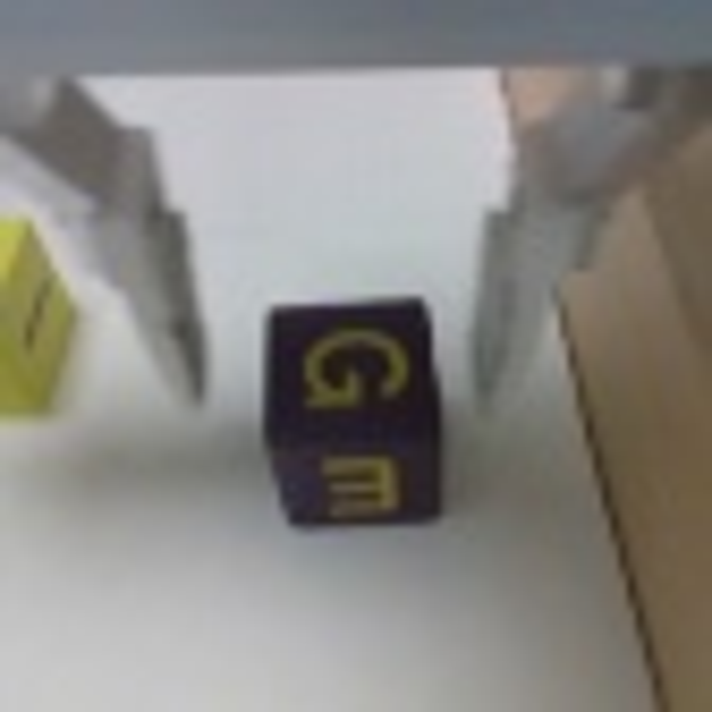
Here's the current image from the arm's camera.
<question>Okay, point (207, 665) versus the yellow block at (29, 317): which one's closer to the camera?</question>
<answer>Point (207, 665).</answer>
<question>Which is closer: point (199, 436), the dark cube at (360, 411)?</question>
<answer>The dark cube at (360, 411).</answer>
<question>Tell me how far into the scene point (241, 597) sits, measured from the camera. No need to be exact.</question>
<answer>~0.20 meters.</answer>
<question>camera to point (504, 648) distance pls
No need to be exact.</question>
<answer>~0.19 meters.</answer>
